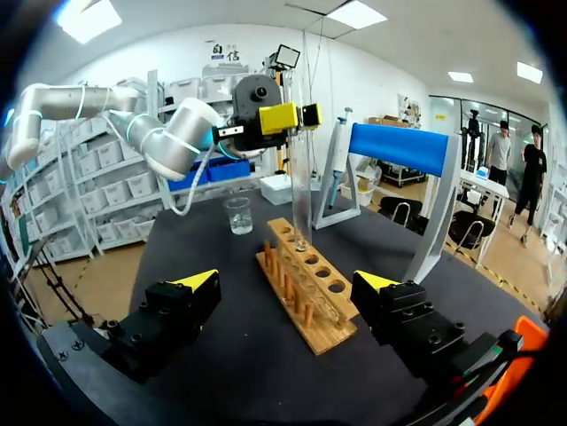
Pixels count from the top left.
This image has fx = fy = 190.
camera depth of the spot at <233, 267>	36.4 cm
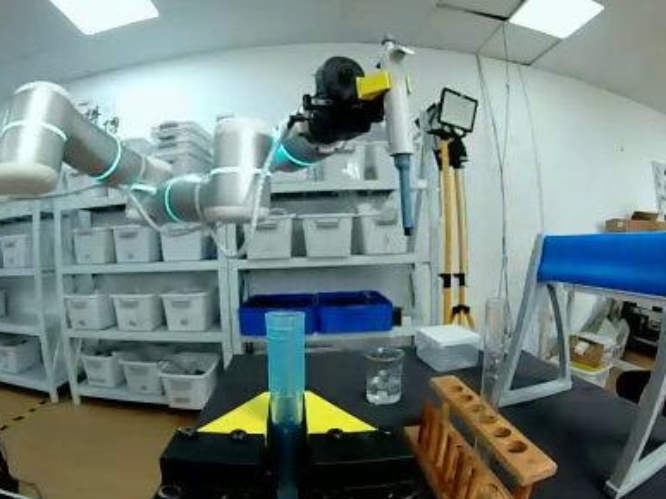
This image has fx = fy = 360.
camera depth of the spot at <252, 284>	248.6 cm
